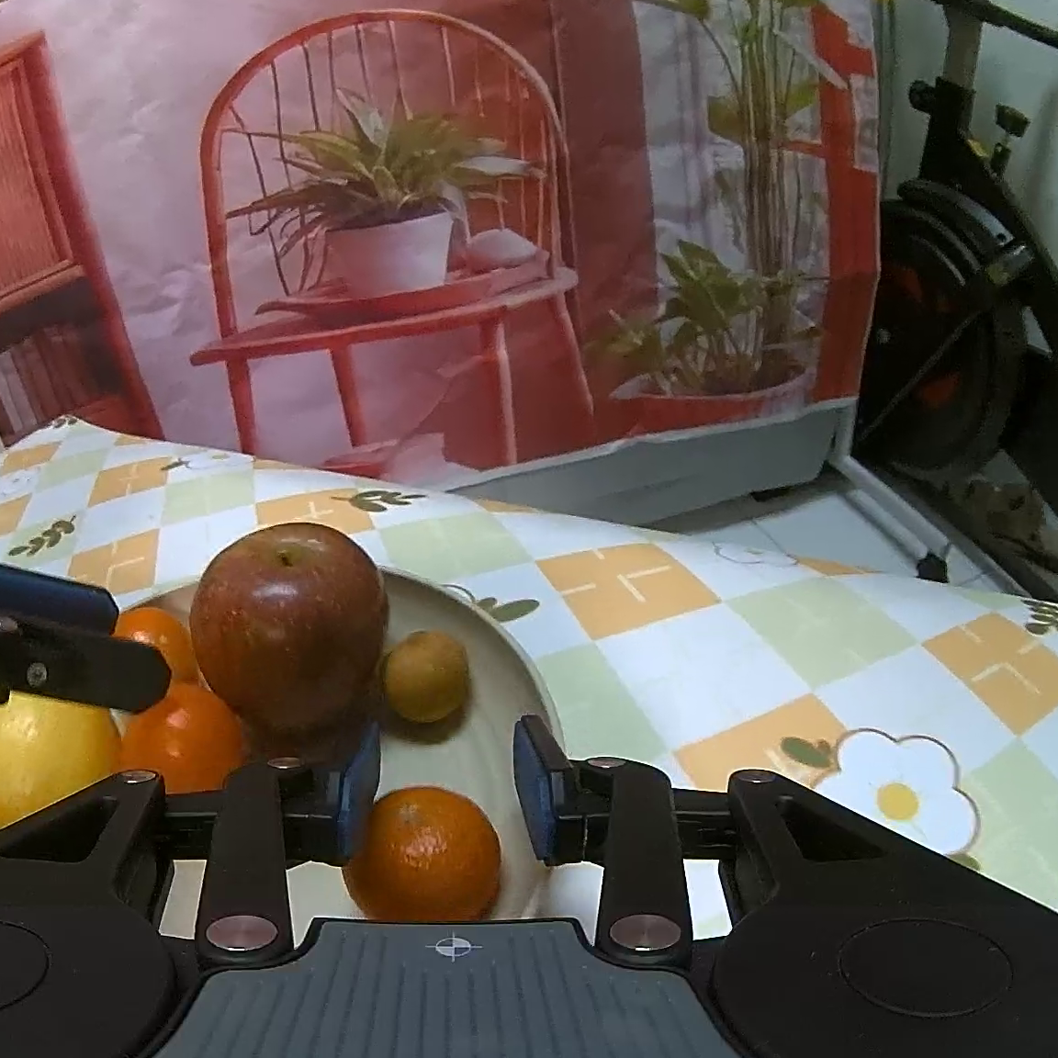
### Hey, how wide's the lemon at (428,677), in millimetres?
26 millimetres

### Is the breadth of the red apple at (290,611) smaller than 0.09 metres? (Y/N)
Y

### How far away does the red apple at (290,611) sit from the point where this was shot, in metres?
0.185 metres

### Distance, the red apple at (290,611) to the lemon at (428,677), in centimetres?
4.5 centimetres

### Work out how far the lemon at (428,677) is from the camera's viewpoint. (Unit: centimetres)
20.0 centimetres

